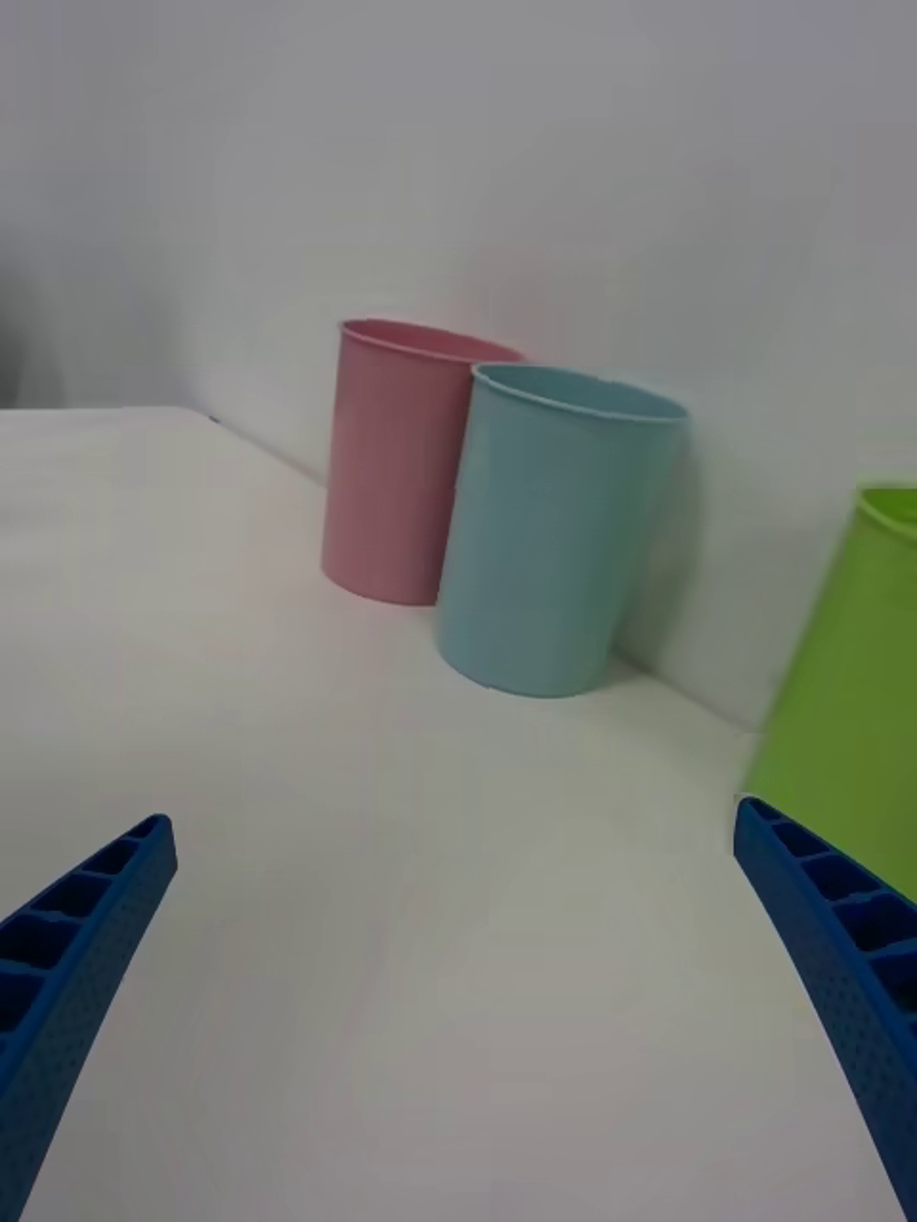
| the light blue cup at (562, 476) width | 142 mm |
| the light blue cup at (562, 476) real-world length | 263 mm |
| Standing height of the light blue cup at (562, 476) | 219 mm |
